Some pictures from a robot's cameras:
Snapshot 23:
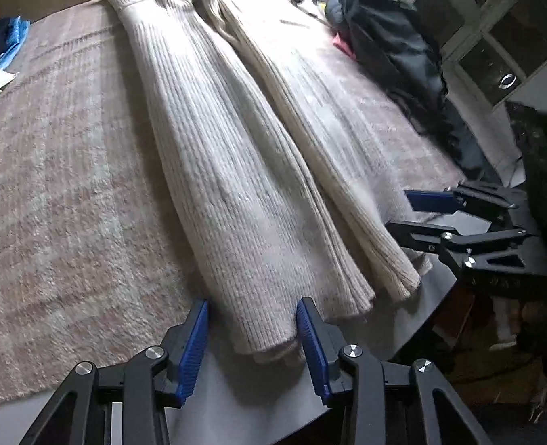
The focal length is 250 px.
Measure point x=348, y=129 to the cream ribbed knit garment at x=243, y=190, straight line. My estimate is 111 mm.
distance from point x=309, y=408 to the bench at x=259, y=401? approx 33 mm
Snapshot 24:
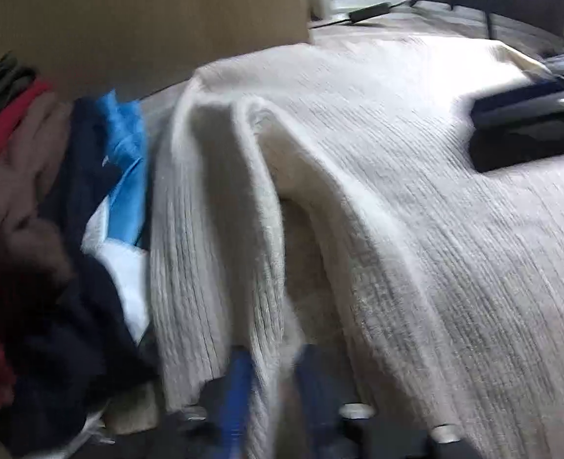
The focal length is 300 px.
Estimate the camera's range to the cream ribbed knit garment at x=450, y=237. About 140 mm.
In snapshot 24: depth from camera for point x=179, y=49 228 mm.
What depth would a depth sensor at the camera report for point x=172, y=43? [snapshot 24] About 222 mm from the camera.
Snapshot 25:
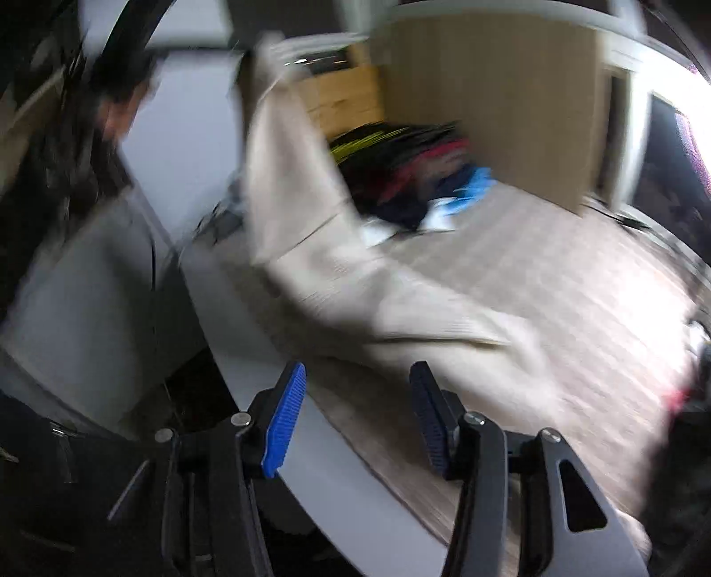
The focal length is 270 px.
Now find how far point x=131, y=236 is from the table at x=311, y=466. Best guess: 595 mm.
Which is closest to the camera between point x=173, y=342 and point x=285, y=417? Point x=285, y=417 is the nearer one.
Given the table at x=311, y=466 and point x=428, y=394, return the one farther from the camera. The table at x=311, y=466 is further.
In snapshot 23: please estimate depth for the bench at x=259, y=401 The bench at x=259, y=401 sits about 112 mm away.
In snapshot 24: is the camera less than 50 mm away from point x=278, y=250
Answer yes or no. No
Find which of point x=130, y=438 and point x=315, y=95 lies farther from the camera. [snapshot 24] Point x=315, y=95 is deeper.
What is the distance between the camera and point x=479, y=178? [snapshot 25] 456 mm, roughly.
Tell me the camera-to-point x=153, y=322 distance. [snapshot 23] Estimated at 103 mm.
